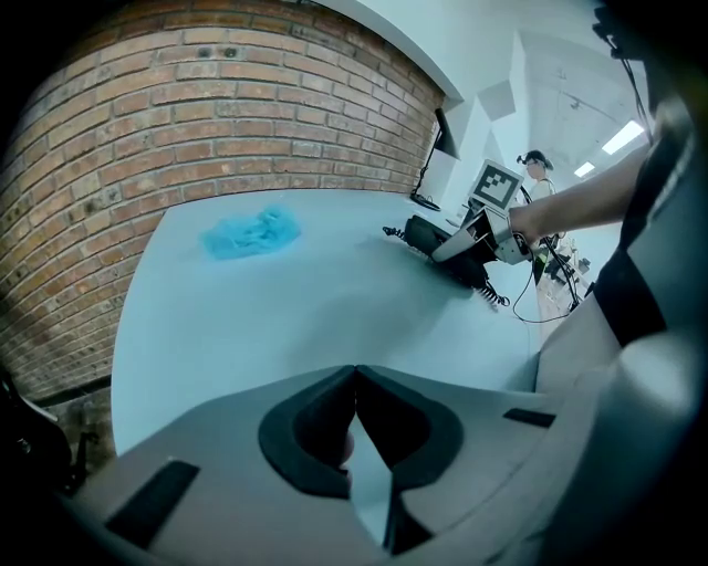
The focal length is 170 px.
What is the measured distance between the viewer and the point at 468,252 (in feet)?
0.838

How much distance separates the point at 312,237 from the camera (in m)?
0.308

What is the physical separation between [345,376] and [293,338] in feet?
0.277

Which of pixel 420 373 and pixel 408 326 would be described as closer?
pixel 420 373

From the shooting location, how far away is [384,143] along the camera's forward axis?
25.75 inches

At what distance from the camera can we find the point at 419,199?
81.8 centimetres

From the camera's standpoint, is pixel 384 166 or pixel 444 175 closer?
pixel 384 166

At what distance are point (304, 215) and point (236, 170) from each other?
0.999ft

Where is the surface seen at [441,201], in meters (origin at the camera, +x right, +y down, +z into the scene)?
(0.562, -0.492, 0.921)

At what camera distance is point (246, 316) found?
6.29 inches

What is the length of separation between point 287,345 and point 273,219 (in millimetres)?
202

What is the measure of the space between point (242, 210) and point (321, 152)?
1.275ft

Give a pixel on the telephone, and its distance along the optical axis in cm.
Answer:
[427,234], 29.1 cm

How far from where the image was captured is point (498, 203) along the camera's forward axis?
17.9cm

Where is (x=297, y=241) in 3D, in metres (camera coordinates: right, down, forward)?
(-0.099, -0.069, 0.287)

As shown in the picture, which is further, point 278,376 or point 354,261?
point 354,261

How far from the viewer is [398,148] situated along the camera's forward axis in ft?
2.364

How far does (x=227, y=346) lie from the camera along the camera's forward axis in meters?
0.131
